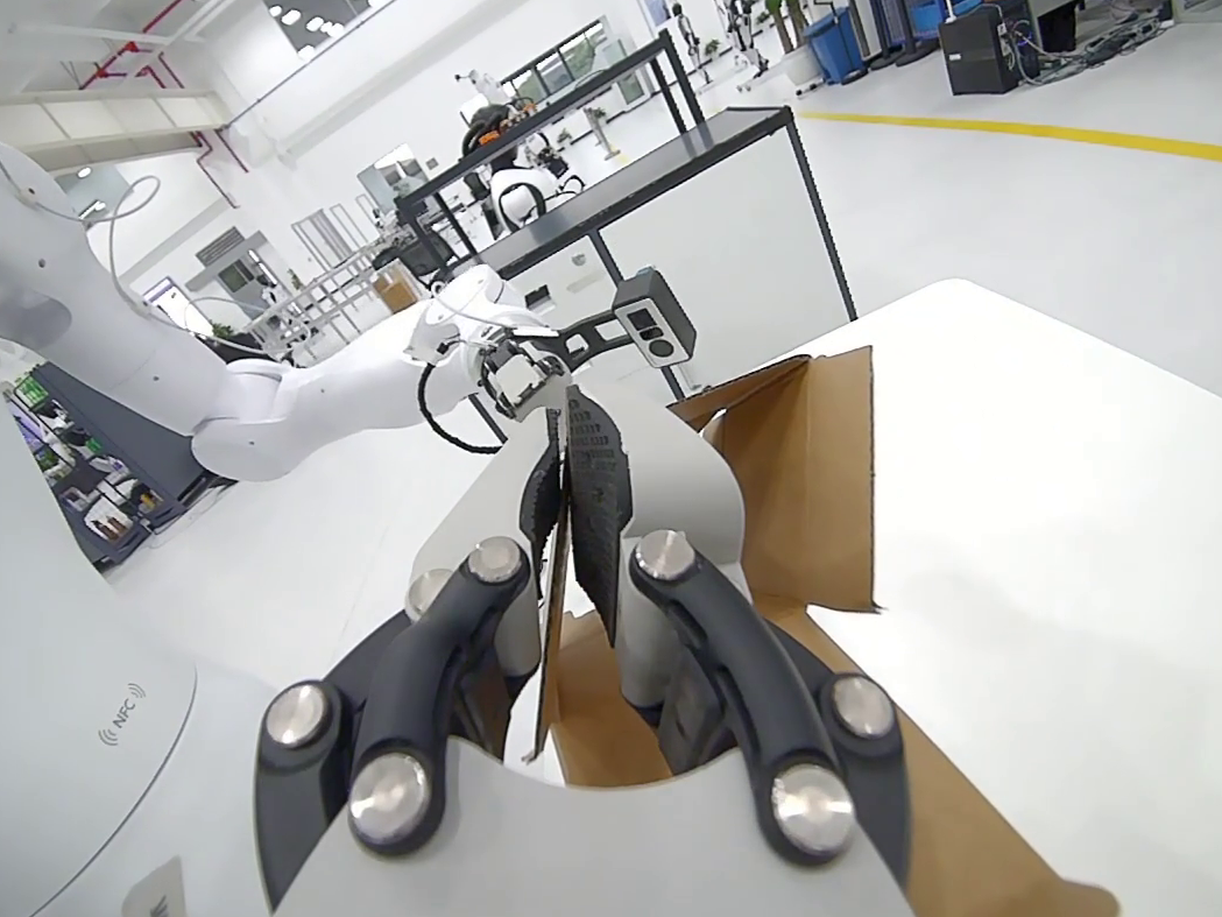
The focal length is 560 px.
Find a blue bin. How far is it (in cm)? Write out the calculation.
Position in the image: (835, 46)
Edges: (823, 18), (854, 75)
Span in the image = √((854 − 823)² + (75 − 18)²) = 65 px
Physical span ≈ 55.8 cm
Distance from the camera = focal length × physical span ÷ span in the image = 560 × 55.8 ÷ 65 = 480.7 cm
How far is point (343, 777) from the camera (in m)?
0.065
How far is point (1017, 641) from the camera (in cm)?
34.5
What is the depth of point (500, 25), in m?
5.553
